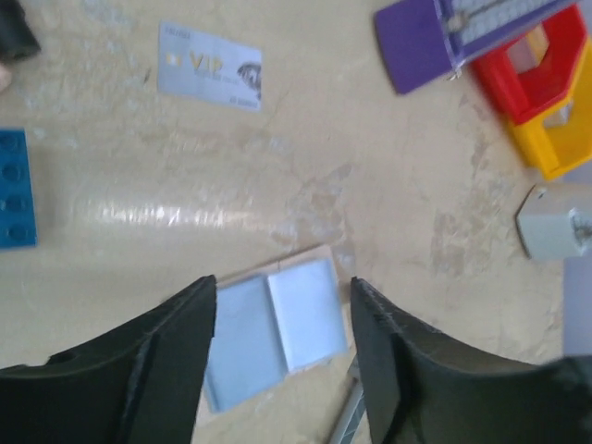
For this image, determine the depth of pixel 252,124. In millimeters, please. 308 mm
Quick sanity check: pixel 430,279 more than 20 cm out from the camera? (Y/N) Y
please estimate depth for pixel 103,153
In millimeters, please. 245 mm
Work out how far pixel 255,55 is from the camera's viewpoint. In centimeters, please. 30.9 cm
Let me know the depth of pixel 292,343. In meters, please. 0.315 m
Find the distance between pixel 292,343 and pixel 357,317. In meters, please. 0.202 m
